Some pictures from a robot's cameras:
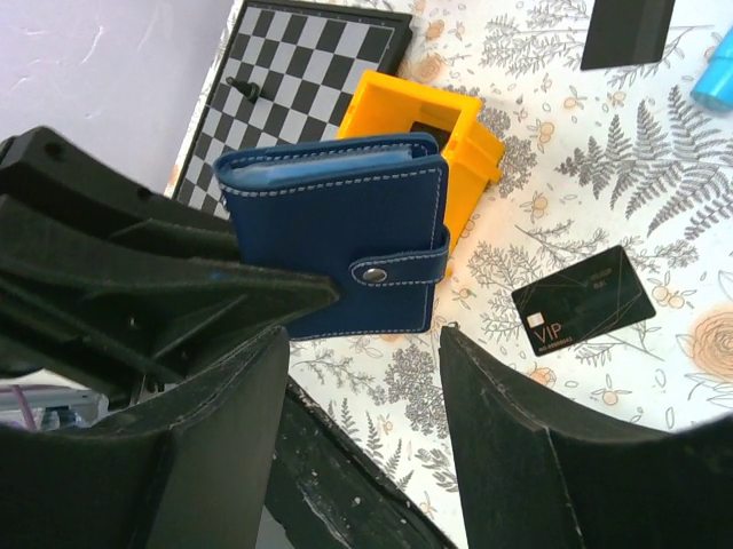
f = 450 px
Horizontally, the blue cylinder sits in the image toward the right.
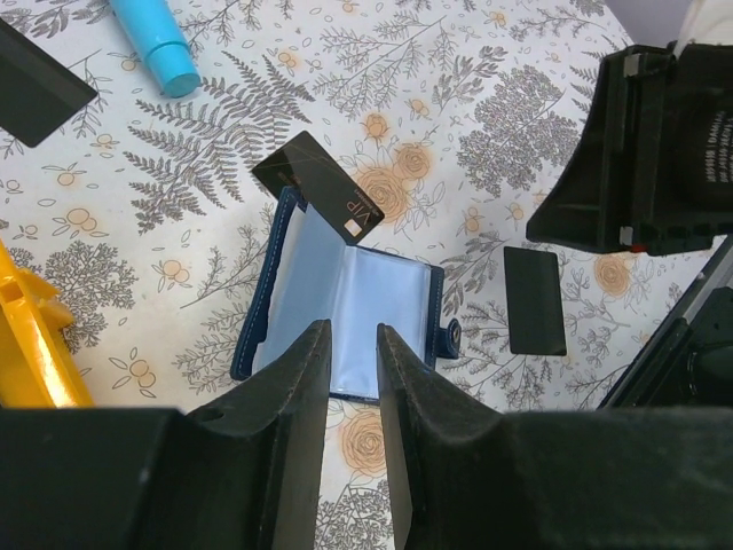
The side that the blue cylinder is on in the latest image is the left.
